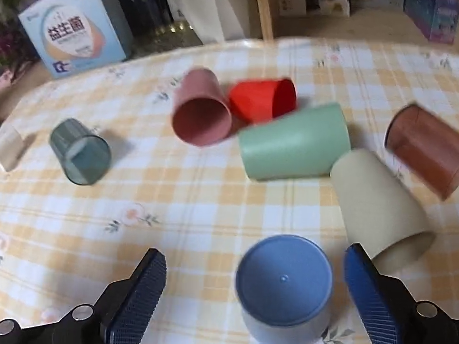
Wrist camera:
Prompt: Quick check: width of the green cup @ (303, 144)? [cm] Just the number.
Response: 6.4

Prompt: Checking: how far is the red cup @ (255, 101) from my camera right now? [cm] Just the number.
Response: 33.3

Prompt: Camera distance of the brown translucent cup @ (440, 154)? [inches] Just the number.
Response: 9.6

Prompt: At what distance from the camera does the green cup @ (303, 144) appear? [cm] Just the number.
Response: 27.4

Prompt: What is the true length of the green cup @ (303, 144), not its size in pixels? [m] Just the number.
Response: 0.106

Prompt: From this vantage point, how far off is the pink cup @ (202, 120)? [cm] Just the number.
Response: 38.0

